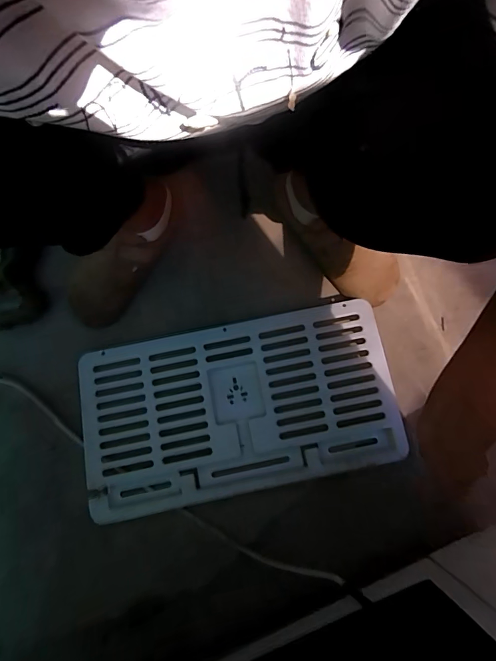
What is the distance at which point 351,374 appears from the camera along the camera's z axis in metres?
0.557

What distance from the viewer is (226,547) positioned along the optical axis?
1.718 ft

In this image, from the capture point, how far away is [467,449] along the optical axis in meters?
0.325

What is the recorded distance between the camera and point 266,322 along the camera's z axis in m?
0.570

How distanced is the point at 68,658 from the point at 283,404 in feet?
1.343

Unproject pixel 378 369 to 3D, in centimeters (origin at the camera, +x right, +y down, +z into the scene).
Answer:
(18.4, 5.5, 55.3)

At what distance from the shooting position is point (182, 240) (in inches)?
24.48

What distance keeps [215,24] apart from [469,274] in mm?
558

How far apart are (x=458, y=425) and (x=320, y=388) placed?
0.776 ft

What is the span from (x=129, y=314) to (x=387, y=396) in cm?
39.0

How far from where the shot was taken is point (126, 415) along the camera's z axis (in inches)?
21.52

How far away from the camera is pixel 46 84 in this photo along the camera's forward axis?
7.03 inches

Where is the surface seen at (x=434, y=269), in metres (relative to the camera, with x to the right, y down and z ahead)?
(0.291, -0.095, 0.613)

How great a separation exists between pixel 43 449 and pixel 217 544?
27.5 centimetres

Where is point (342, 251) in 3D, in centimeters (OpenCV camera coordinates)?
(13.3, -11.1, 55.5)

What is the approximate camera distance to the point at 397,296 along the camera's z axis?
597mm

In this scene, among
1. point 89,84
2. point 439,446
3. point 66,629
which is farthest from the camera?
point 66,629

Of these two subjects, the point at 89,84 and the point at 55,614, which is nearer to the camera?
the point at 89,84

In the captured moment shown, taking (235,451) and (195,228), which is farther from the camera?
(195,228)

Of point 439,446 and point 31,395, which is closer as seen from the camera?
point 439,446

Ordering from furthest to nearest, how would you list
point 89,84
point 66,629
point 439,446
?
point 66,629 > point 439,446 > point 89,84

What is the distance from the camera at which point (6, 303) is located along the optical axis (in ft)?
1.813
